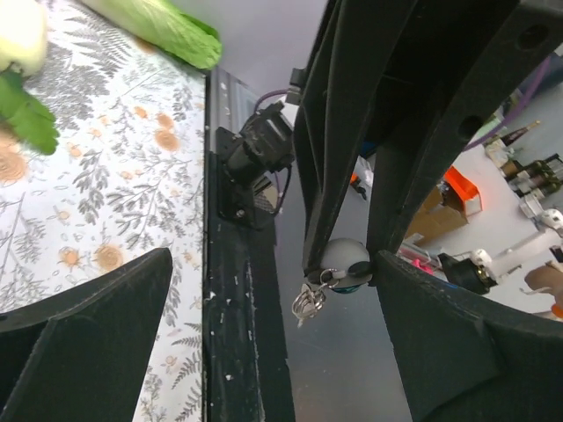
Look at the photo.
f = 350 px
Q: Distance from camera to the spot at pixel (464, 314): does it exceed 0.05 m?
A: yes
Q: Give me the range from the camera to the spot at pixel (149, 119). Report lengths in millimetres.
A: Roughly 521 mm from the viewpoint.
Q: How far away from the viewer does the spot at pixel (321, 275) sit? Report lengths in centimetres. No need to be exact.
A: 15 cm or so.
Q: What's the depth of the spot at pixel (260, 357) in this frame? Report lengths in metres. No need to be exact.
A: Somewhere near 0.43 m.
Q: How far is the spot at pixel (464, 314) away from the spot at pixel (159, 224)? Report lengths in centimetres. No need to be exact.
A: That's roughly 40 cm.
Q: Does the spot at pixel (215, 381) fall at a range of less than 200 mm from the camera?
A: no
